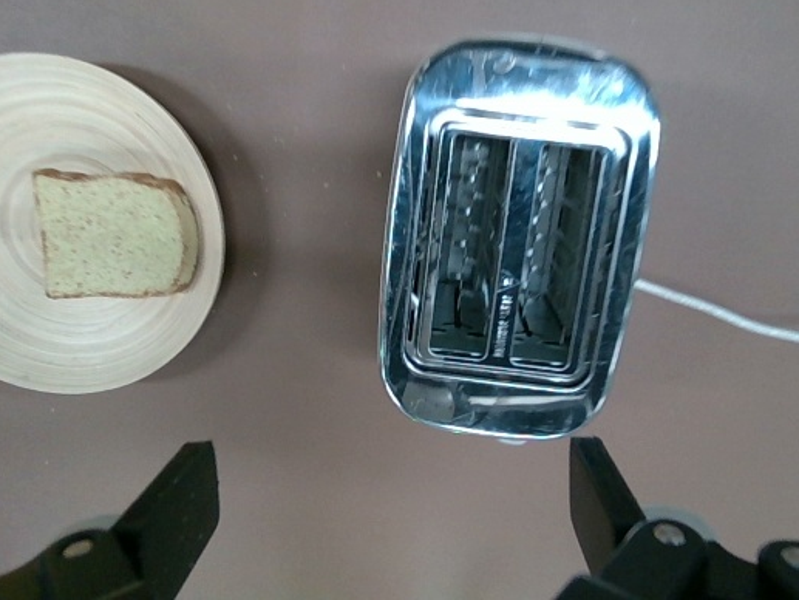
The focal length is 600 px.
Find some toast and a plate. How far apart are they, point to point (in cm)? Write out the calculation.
Toast: pixel (113, 235), depth: about 52.2 cm
Plate: pixel (74, 337), depth: about 56.0 cm
Difference in the image plane: about 11.3 cm
Depth difference = 56.0 - 52.2 = 3.8 cm
Total distance = sqrt(difference in the image plane^2 + depth difference^2) = sqrt(11.3^2 + 3.8^2) = 11.9 cm
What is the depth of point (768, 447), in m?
0.574
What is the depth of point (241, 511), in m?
0.615
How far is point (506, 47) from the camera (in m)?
0.342
